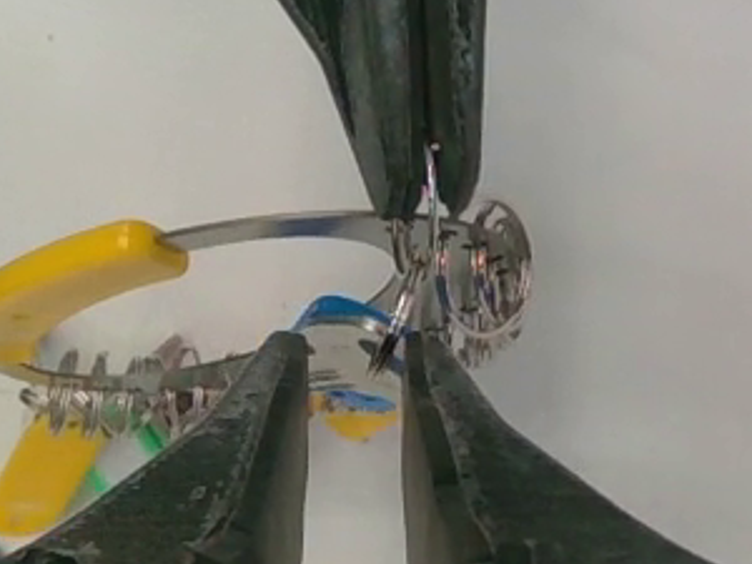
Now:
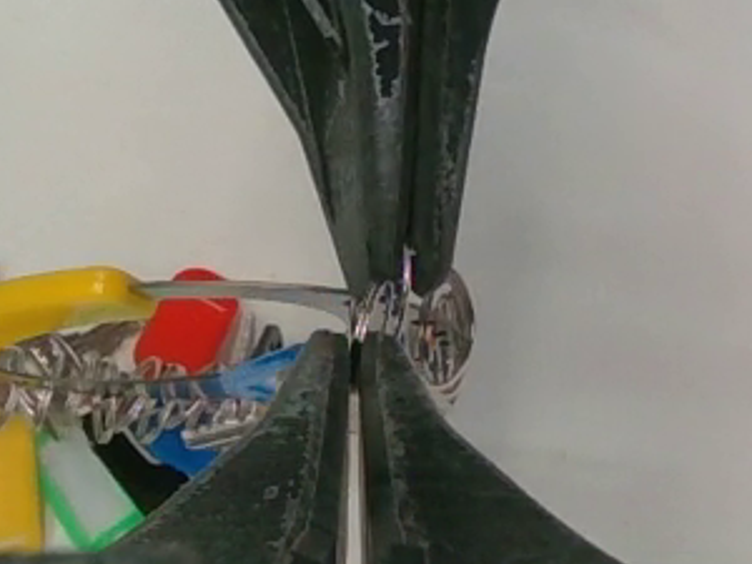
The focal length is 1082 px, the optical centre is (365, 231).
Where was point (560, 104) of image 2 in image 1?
[559, 132]
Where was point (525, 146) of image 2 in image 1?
[526, 174]
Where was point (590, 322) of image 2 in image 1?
[598, 343]
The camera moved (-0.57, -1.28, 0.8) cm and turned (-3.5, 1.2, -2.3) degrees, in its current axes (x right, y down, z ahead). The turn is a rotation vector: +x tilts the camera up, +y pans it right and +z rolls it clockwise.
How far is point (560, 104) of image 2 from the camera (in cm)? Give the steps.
Same point in image 1: (559, 132)
Lens distortion: small
With the camera's turn undone = (559, 132) rotated by (3.5, -1.2, 2.3) degrees = (542, 73)
Shift in y = 73 − 104 = -31 px
Pixels from centre = 73 − 231 = -158 px
Depth = (focal length × move down − pixels from centre × move ahead) / shift = (1082 × (-1.28) − (-158) × 0.8) / (-31) = (-1384.96 − (-126.4)) / (-31) = -1258.56 / (-31) = 40.6 cm
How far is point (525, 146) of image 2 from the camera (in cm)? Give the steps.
Same point in image 1: (526, 174)
Lens distortion: small
With the camera's turn undone = (526, 174) rotated by (3.5, -1.2, 2.3) degrees = (507, 114)
Shift in y = 114 − 146 = -32 px
Pixels from centre = 114 − 231 = -117 px
Depth = (focal length × move down − pixels from centre × move ahead) / shift = (1082 × (-1.28) − (-117) × 0.8) / (-32) = (-1384.96 − (-93.6)) / (-32) = -1291.36 / (-32) = 40.4 cm
